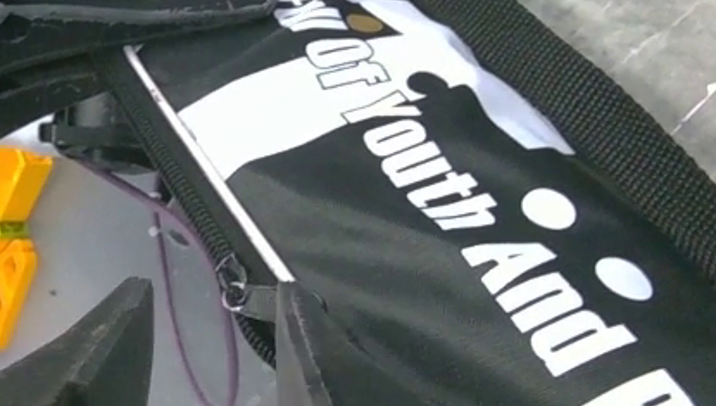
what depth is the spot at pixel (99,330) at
That's 10.5 centimetres.

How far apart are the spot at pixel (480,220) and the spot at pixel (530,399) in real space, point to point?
Roughly 4.1 centimetres in a straight line.

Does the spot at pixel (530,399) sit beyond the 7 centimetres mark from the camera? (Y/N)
Y

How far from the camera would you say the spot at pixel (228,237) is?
Maybe 16.9 centimetres.

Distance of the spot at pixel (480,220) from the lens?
That's 16.5 centimetres.

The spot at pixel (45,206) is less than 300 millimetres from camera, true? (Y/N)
N

